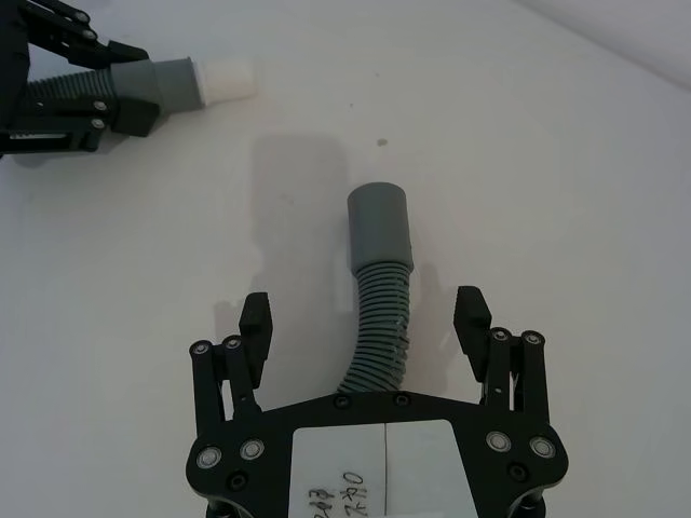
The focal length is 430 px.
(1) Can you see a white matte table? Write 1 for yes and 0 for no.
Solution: 1
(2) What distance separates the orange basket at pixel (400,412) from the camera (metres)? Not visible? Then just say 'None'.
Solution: None
